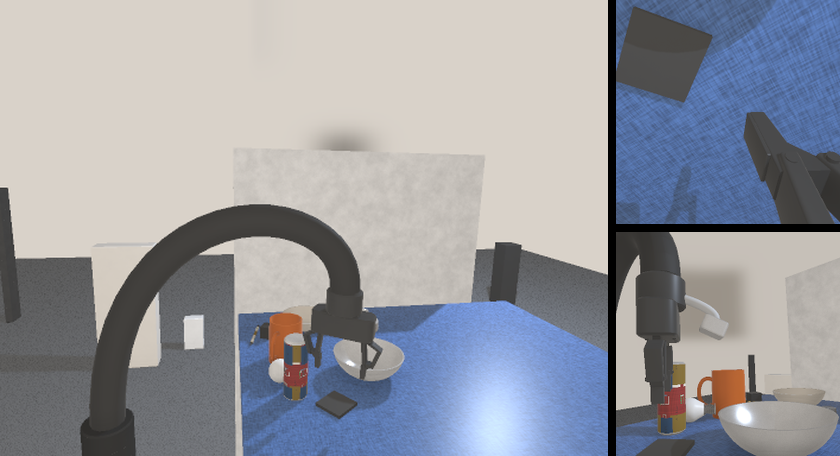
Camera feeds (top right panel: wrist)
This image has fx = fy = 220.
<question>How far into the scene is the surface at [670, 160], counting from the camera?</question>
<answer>The surface at [670, 160] has a depth from the camera of 236 mm.</answer>
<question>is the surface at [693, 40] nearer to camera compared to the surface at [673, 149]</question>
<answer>Yes.</answer>
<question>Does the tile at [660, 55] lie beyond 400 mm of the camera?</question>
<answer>No.</answer>
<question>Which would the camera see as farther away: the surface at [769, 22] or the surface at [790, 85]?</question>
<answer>Between the surface at [769, 22] and the surface at [790, 85], the object deeper in the scene is the surface at [790, 85].</answer>
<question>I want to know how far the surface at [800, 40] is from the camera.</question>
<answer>From the lens, the surface at [800, 40] is about 183 mm away.</answer>
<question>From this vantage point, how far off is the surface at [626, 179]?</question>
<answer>From the viewpoint of this photo, the surface at [626, 179] is 242 mm away.</answer>
